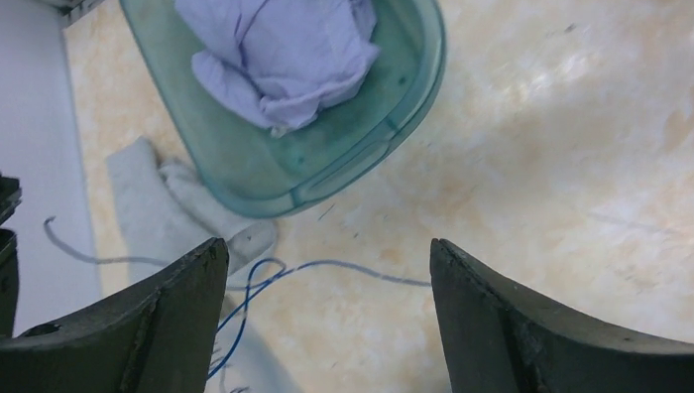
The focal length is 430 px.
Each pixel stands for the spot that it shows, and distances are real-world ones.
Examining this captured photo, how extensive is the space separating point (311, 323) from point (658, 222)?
0.309m

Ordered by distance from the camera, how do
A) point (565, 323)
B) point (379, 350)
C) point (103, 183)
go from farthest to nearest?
point (103, 183) > point (379, 350) > point (565, 323)

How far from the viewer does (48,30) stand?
0.638 meters

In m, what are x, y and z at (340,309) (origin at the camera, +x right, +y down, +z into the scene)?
(-0.007, 0.111, 0.424)

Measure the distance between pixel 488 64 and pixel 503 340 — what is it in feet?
1.070

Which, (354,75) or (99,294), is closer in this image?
(354,75)

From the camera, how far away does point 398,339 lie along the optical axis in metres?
0.399

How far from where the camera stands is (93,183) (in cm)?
59.1

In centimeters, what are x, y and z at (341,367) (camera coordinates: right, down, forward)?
(-0.6, 16.9, 42.3)

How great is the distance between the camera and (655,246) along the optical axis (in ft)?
1.046

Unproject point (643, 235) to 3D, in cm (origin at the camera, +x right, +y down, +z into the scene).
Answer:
(21.7, 2.9, 32.1)

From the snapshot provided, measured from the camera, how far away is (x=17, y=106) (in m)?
0.572

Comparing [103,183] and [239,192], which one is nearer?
[239,192]

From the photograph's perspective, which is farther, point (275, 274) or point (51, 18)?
point (51, 18)

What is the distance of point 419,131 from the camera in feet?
1.289

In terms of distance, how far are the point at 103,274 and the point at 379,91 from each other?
458 millimetres

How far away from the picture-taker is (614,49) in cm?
33.1

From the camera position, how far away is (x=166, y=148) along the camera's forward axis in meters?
0.529

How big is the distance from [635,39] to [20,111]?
2.350ft

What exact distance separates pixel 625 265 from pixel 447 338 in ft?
0.869

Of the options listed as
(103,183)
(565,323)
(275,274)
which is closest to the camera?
(565,323)

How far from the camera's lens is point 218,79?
0.433m

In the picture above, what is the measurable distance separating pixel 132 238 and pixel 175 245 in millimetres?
86
